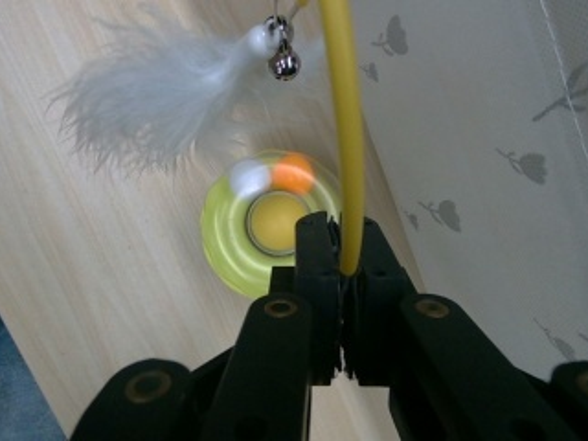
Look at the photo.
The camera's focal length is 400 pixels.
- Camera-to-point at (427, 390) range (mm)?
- 61 mm
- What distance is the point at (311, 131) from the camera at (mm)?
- 283 mm
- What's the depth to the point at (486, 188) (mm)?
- 171 mm
